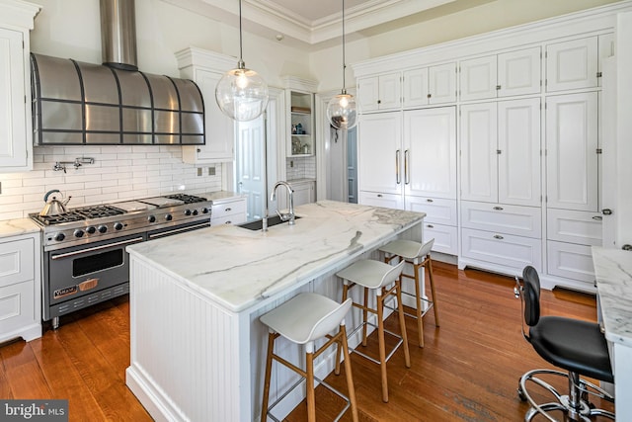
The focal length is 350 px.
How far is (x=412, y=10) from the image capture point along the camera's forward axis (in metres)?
4.43

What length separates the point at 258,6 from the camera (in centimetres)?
448

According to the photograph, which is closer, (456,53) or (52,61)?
(52,61)

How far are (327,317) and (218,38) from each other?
4301mm

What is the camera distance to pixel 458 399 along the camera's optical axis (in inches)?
82.3

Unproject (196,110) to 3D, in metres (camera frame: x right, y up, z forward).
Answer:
(-1.35, 1.13, 3.93)

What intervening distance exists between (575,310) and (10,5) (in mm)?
5353

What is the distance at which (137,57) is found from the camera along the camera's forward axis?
12.5 ft

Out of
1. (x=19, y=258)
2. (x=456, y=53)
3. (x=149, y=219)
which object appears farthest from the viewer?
(x=456, y=53)

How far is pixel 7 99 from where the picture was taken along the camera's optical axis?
2729 mm

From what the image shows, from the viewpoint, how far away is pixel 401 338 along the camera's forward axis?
2.70 meters

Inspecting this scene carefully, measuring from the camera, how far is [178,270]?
1705mm

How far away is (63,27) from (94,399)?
3.28 meters

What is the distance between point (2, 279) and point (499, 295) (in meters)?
4.32

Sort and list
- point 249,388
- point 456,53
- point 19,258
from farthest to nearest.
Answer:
1. point 456,53
2. point 19,258
3. point 249,388

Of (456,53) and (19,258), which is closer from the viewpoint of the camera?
(19,258)

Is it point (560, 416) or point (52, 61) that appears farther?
point (52, 61)

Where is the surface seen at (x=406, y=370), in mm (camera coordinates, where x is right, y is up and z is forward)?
(614, -1081, 2383)

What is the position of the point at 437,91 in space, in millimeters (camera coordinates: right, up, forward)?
(1509, 1478, 4336)

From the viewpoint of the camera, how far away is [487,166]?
13.4 feet

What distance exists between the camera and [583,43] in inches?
133

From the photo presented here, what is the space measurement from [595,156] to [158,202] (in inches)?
174

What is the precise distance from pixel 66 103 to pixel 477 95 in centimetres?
414
